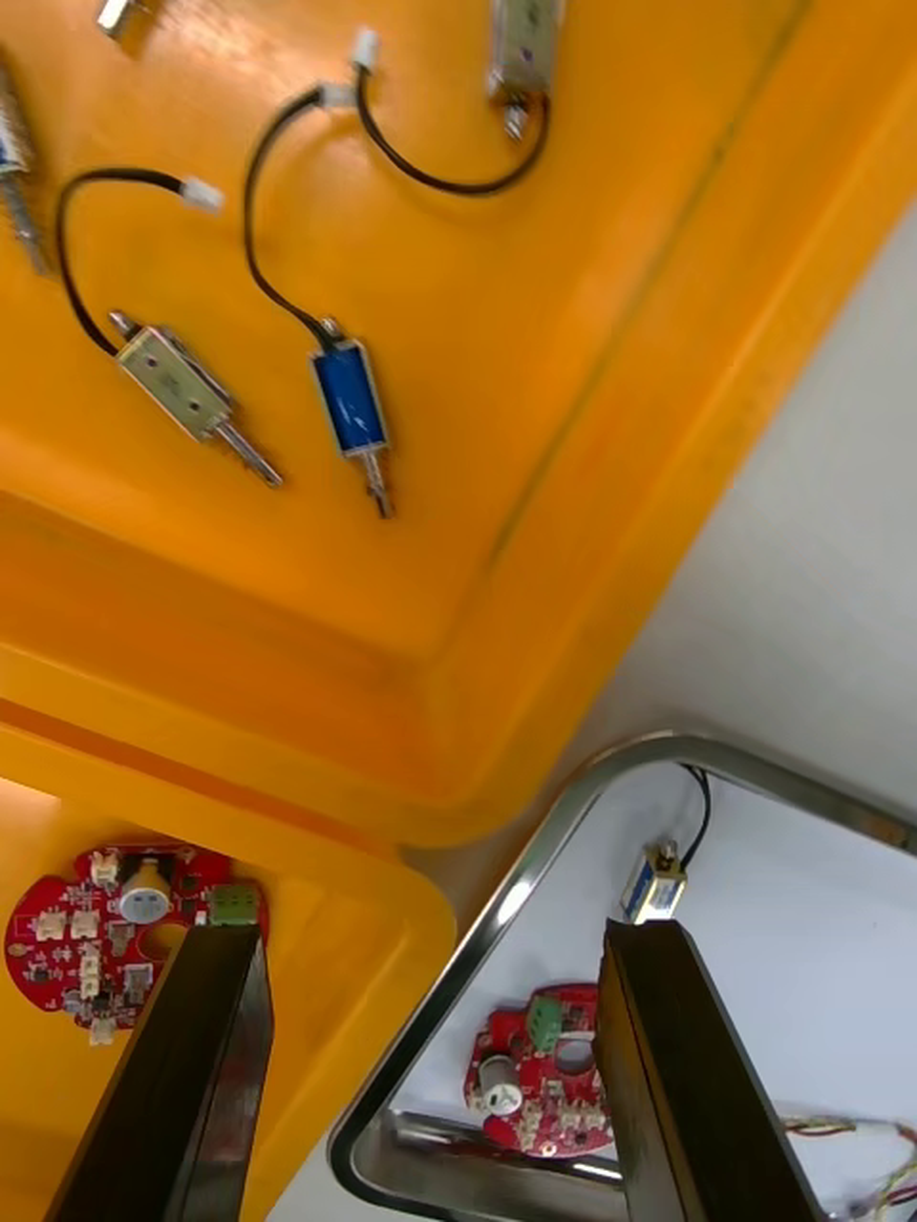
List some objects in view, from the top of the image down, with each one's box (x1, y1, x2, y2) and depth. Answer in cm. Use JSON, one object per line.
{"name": "orange plastic bin", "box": [0, 0, 917, 846], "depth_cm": 21.9}
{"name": "blue solenoid", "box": [311, 321, 394, 519], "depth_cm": 20.1}
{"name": "orange plastic bin", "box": [0, 718, 453, 1222], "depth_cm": 23.9}
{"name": "silver metal tray", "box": [329, 731, 917, 1222], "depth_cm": 32.2}
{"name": "red circuit board", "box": [4, 842, 269, 1043], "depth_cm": 26.7}
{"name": "red circuit board", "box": [464, 985, 613, 1157], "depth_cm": 32.6}

